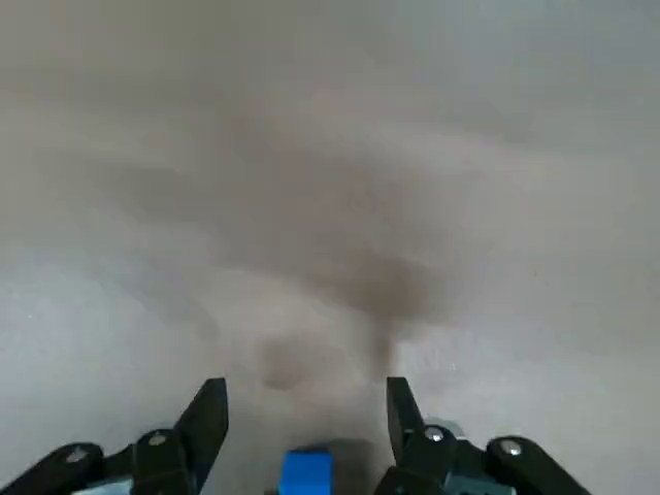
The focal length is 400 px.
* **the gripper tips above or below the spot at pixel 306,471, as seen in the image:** Above
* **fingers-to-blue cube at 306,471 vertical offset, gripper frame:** Down by 32 mm
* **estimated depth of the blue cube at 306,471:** 155 mm
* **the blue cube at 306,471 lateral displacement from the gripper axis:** Left by 1 mm
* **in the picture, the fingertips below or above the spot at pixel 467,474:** Above
